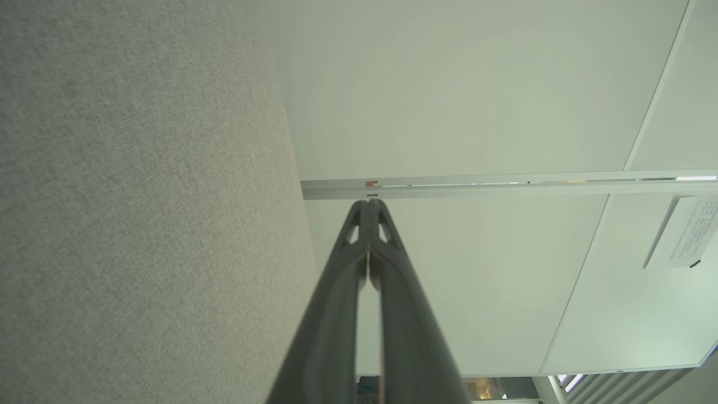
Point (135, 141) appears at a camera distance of 16.2 centimetres.
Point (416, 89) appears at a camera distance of 68.4 centimetres.
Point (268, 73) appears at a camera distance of 36.0 centimetres.
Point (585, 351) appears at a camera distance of 102.4 centimetres.
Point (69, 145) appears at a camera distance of 12.8 centimetres.
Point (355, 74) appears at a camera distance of 68.2 centimetres.
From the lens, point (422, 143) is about 74.5 centimetres away.
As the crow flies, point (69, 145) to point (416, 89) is 67.1 centimetres.
